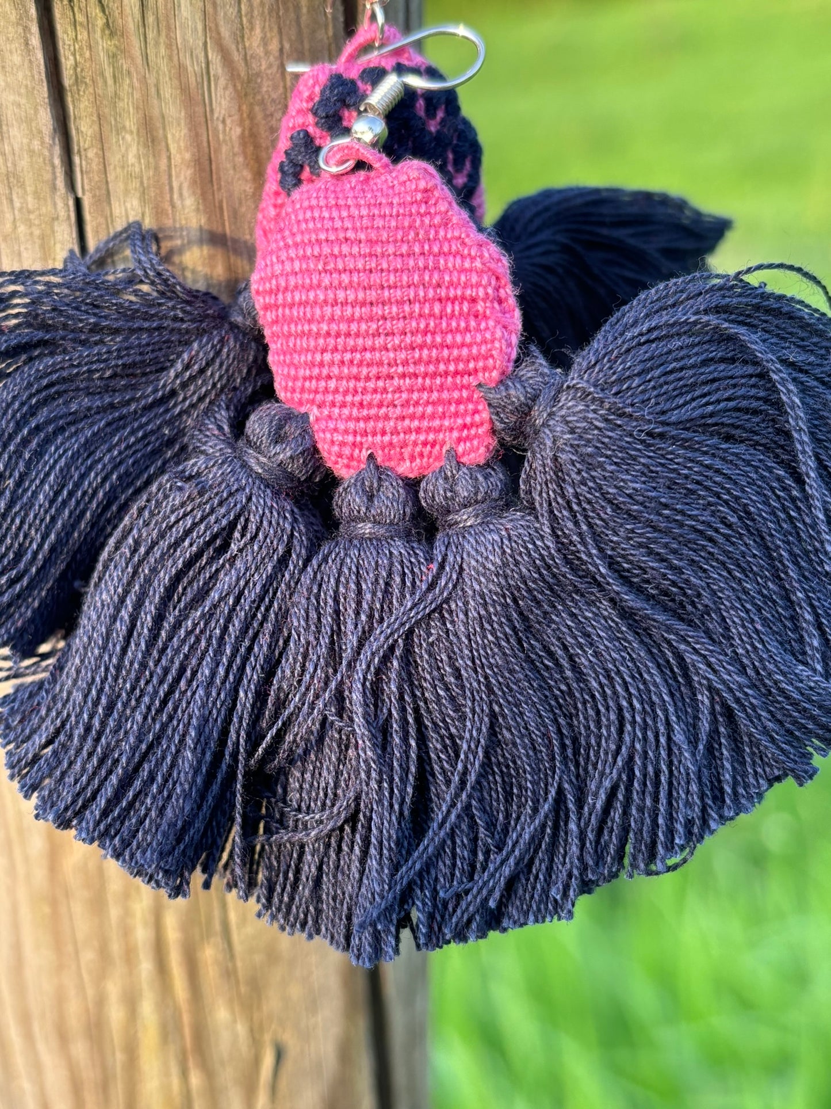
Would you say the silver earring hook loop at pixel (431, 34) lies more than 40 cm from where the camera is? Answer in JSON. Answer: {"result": false}
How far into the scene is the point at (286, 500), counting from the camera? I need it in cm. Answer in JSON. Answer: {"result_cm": 14.9}
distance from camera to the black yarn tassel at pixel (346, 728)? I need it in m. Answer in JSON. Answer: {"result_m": 0.141}
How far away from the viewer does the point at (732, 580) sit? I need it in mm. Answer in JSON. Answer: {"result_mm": 141}
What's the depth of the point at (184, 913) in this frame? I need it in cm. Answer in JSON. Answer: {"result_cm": 18.0}
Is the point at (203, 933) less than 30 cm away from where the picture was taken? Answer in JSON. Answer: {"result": true}
